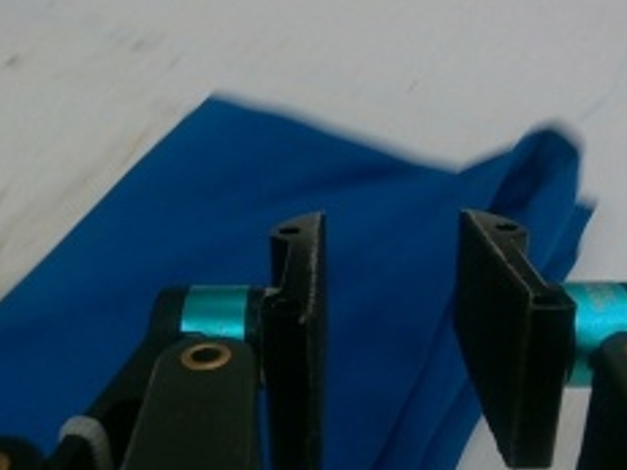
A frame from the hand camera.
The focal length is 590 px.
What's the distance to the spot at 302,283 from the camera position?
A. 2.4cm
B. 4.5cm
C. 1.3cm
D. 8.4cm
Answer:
D. 8.4cm
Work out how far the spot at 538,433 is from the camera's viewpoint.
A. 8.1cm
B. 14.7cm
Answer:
A. 8.1cm
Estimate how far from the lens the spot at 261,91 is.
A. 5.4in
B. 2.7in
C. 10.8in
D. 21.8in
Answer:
C. 10.8in
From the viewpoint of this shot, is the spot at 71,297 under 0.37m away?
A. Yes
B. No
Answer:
A. Yes
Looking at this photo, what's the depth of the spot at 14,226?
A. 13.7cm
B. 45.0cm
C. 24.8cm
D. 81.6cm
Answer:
C. 24.8cm
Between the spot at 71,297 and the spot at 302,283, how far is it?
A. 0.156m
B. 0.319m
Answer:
A. 0.156m
